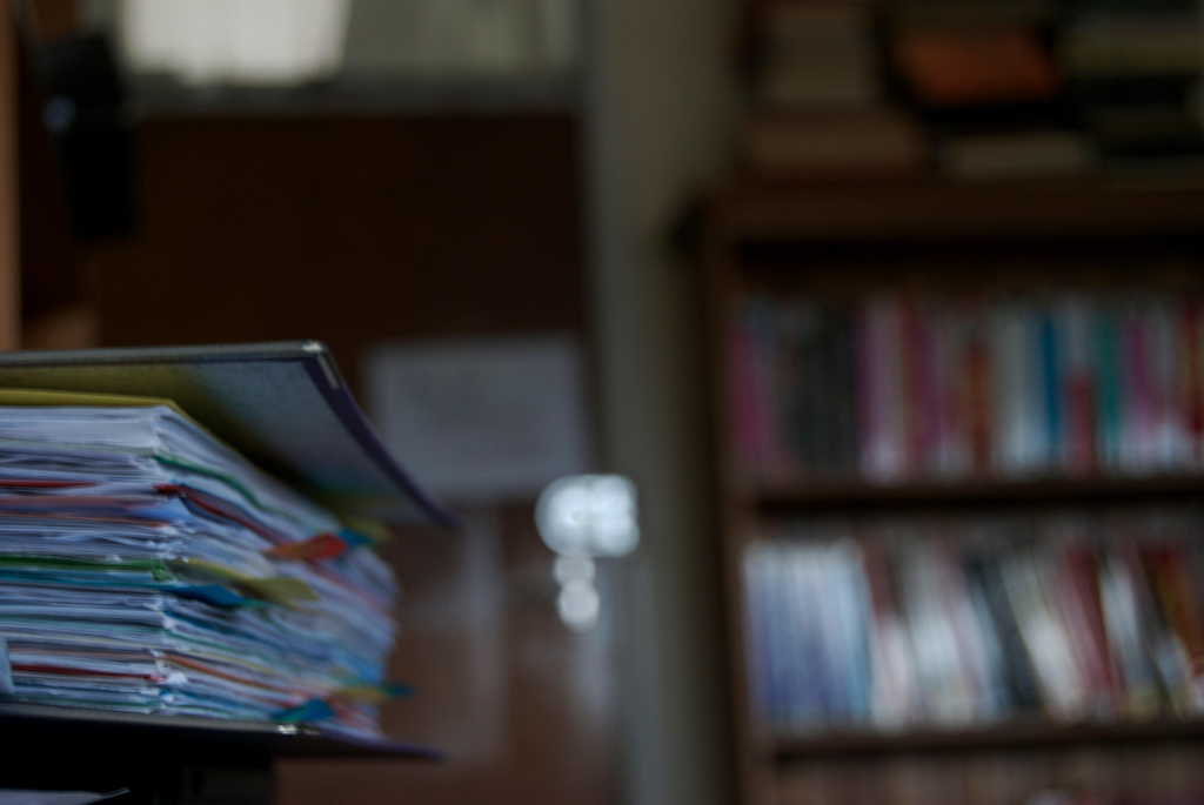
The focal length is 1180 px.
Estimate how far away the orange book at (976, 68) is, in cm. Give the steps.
Edge pixels: (896, 68), (1058, 68)
Physical size ≈ 27.4 cm
Size in pixels = 1058 - 896 = 162 px
Depth = focal length * physical size / size in pixels = 1180 * 27.4 / 162 = 199.6 cm
